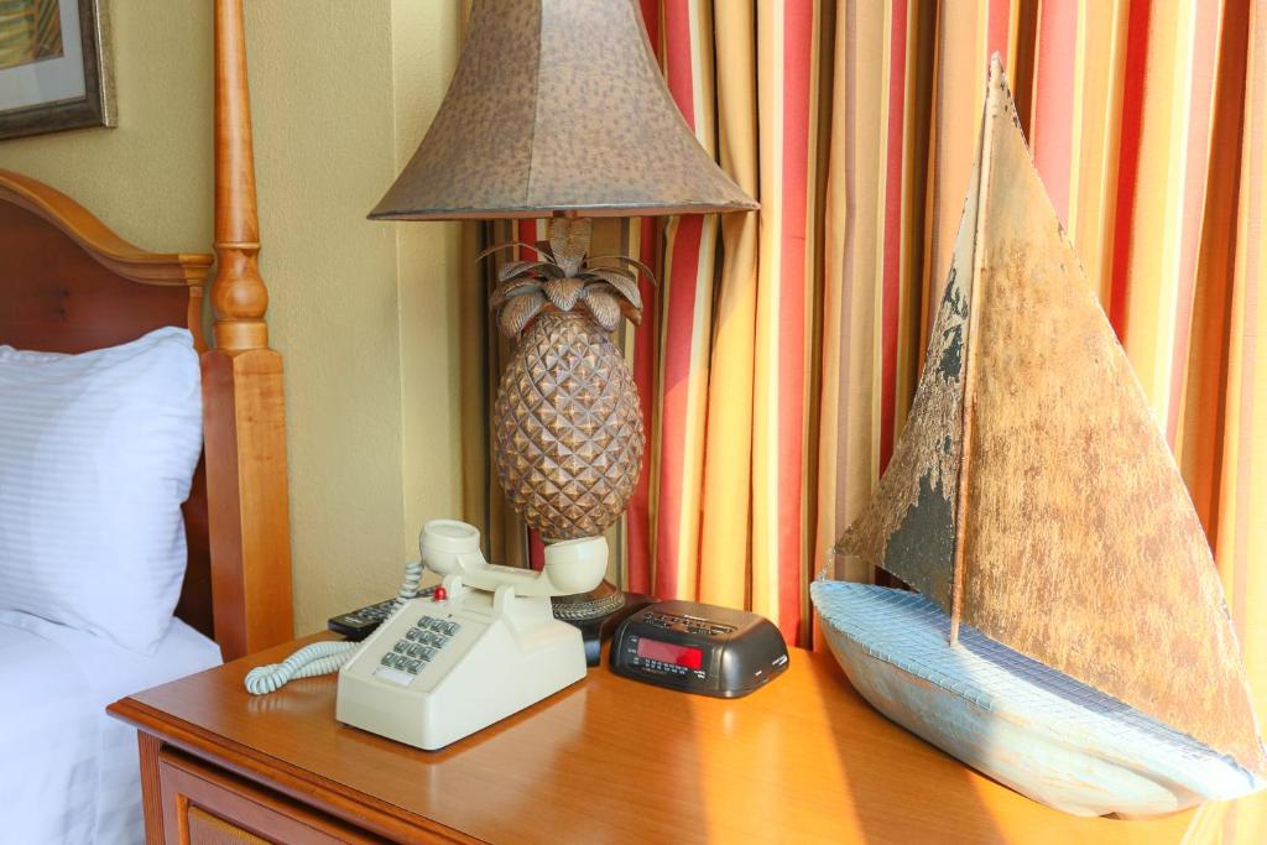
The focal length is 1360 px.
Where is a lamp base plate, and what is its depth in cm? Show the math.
Pixel: (598, 615)
Edges: (557, 619), (648, 595)
Size in pixels = √((648 − 557)² + (619 − 595)²) = 94 px
Real size ≈ 9.8 cm
Depth = focal length × real size ÷ size in pixels = 1360 × 9.8 ÷ 94 = 141.8 cm
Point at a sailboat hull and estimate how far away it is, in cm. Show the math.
Pixel: (1016, 709)
Edges: (814, 608), (1245, 793)
Size in pixels = √((1245 − 814)² + (793 − 608)²) = 469 px
Real size ≈ 37.1 cm
Depth = focal length × real size ÷ size in pixels = 1360 × 37.1 ÷ 469 = 107.6 cm
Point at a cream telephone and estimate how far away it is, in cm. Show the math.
Pixel: (458, 643)
Edges: (250, 689), (601, 578)
Size in pixels = √((601 − 250)² + (689 − 578)²) = 368 px
Real size ≈ 33.7 cm
Depth = focal length × real size ÷ size in pixels = 1360 × 33.7 ÷ 368 = 124.5 cm
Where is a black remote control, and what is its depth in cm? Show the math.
Pixel: (366, 619)
Edges: (333, 631), (434, 589)
Size in pixels = √((434 − 333)² + (631 − 589)²) = 109 px
Real size ≈ 11.6 cm
Depth = focal length × real size ÷ size in pixels = 1360 × 11.6 ÷ 109 = 144.7 cm
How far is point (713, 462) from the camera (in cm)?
147.7
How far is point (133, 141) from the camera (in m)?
1.89
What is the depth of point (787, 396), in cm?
143.3
